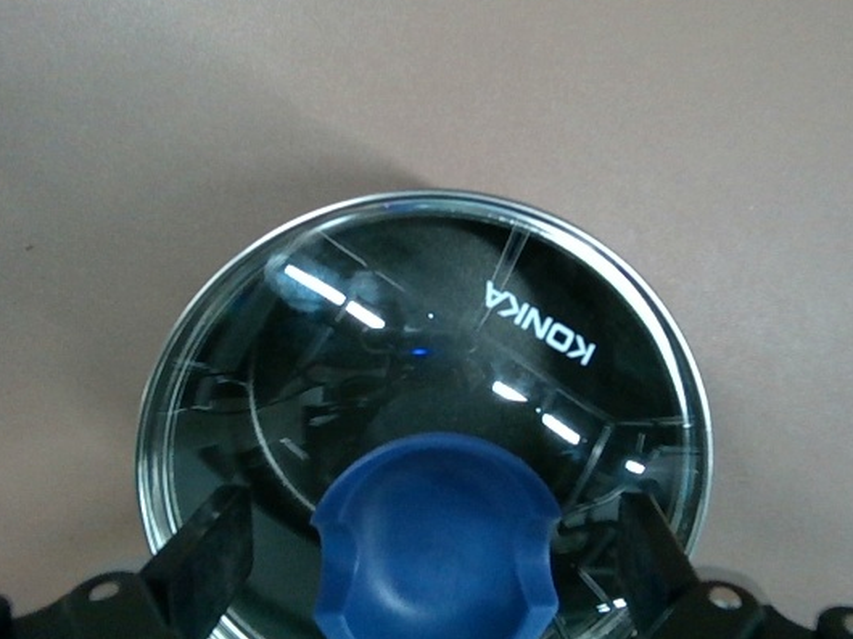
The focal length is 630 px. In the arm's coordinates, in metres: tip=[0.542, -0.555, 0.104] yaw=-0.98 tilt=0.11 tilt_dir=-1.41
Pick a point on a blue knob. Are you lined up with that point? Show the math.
Blue knob: at (436, 575)
Spot straight below the gripper: (435, 527)
Offset right in the image ≈ 0.000 m
Offset up in the image ≈ 0.000 m
Image right, in the arm's axes = (cos(yaw), sin(yaw)) = (cos(-0.98), sin(-0.98)) = (0.557, -0.830)
Image up, in the arm's axes = (-sin(yaw), cos(yaw)) = (0.830, 0.557)
Move = offset right · image right + offset up · image up = 0.000 · (0.557, -0.830) + 0.000 · (0.830, 0.557) = (0.000, 0.000) m
New position = tip + move = (0.542, -0.555) + (0.000, 0.000) = (0.542, -0.555) m
Distance to move = √(0.000² + 0.000²) = 0.000 m
Lined up (within 0.02 m)? 0.000 < 0.02, so yes
